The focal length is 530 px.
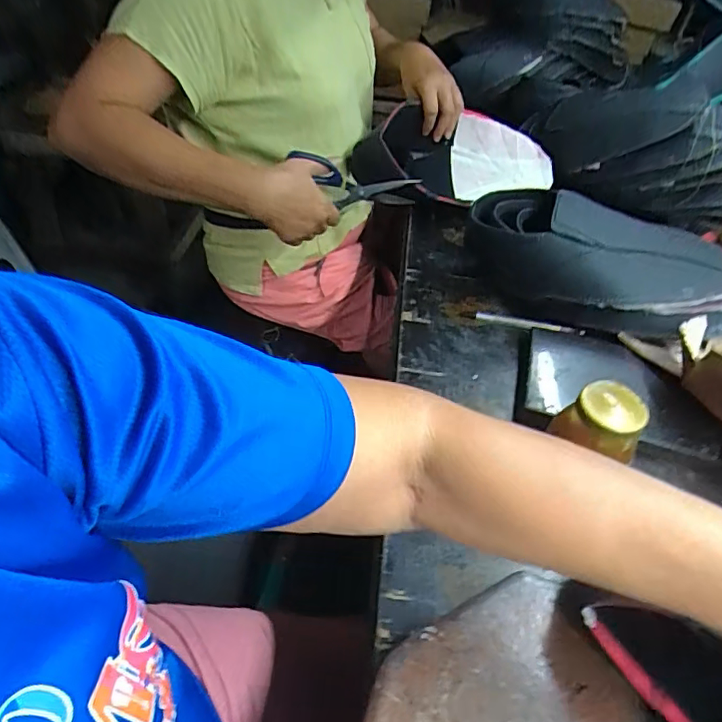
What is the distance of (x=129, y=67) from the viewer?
27.71 inches

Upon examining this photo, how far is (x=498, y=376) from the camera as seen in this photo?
571 millimetres

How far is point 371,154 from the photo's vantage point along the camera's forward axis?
75.4cm

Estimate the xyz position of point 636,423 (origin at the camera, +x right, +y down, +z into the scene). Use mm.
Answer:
(219, 50, 419)

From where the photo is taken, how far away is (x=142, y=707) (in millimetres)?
226

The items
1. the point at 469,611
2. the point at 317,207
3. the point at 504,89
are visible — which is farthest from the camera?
the point at 504,89

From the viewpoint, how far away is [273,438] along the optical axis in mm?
229

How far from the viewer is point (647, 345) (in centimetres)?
57.2

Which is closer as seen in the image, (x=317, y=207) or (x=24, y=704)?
(x=24, y=704)

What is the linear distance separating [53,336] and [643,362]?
1.808 feet

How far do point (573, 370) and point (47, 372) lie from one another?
1.623 feet

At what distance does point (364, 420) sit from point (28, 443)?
151 mm

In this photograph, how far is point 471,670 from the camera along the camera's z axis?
0.351 m

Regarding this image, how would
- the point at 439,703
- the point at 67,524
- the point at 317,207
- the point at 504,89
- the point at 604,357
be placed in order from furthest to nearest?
the point at 504,89 > the point at 317,207 > the point at 604,357 > the point at 439,703 > the point at 67,524

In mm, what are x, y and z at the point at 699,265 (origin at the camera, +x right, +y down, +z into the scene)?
(358, -101, 560)

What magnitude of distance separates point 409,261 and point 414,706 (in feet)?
1.734

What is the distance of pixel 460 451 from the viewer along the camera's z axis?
0.878 ft

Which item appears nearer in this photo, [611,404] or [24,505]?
[24,505]

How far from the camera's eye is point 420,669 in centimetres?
35.0

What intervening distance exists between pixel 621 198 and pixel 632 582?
597 mm

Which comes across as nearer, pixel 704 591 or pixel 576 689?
pixel 704 591

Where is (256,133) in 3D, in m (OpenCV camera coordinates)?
(-0.153, -0.334, 0.775)

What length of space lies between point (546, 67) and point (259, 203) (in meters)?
0.543
